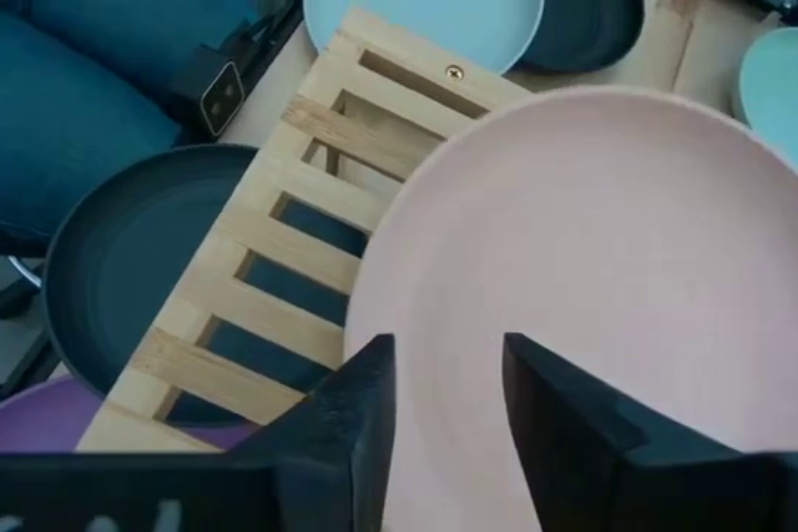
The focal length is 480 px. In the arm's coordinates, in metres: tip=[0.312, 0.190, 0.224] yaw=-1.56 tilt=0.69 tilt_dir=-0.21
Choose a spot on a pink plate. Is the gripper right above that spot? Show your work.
Pink plate: pixel (600, 228)
Going straight down, the gripper lands at: (415, 371)
Error right in the image ~ 0.069 m
Error up in the image ~ 0.052 m
Image right, in the arm's axes = (cos(yaw), sin(yaw)) = (cos(-1.56), sin(-1.56)) = (0.011, -1.000)
Image up, in the arm's axes = (-sin(yaw), cos(yaw)) = (1.000, 0.011)
Move = error right * image right + error up * image up = 0.069 * (0.011, -1.000) + 0.052 * (1.000, 0.011) = (0.053, -0.068) m
Target = tip + move = (0.312, 0.190) + (0.053, -0.068) = (0.365, 0.122) m
Distance to move = sqrt(0.053**2 + (-0.068)**2) = 0.086 m
Lined up (within 0.02 m)? 0.086 >= 0.02, so no
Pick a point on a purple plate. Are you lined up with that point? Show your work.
Purple plate: pixel (39, 421)
Going straight down, the gripper lands at: (415, 371)
Error right in the image ~ -0.186 m
Error up in the image ~ -0.018 m
Image right, in the arm's axes = (cos(yaw), sin(yaw)) = (cos(-1.56), sin(-1.56)) = (0.011, -1.000)
Image up, in the arm's axes = (-sin(yaw), cos(yaw)) = (1.000, 0.011)
Move = error right * image right + error up * image up = -0.186 * (0.011, -1.000) + (-0.018) * (1.000, 0.011) = (-0.020, 0.186) m
Target = tip + move = (0.312, 0.190) + (-0.020, 0.186) = (0.292, 0.376) m
Distance to move = sqrt((-0.020)**2 + 0.186**2) = 0.187 m
Lined up (within 0.02 m)? 0.187 >= 0.02, so no
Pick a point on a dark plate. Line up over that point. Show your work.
Dark plate: pixel (132, 234)
Going straight down, the gripper lands at: (415, 371)
Error right in the image ~ -0.150 m
Error up in the image ~ 0.094 m
Image right, in the arm's axes = (cos(yaw), sin(yaw)) = (cos(-1.56), sin(-1.56)) = (0.011, -1.000)
Image up, in the arm's axes = (-sin(yaw), cos(yaw)) = (1.000, 0.011)
Move = error right * image right + error up * image up = -0.150 * (0.011, -1.000) + 0.094 * (1.000, 0.011) = (0.092, 0.151) m
Target = tip + move = (0.312, 0.190) + (0.092, 0.151) = (0.404, 0.341) m
Distance to move = sqrt(0.092**2 + 0.151**2) = 0.177 m
Lined up to begin with (within 0.02 m)? 0.177 >= 0.02, so no
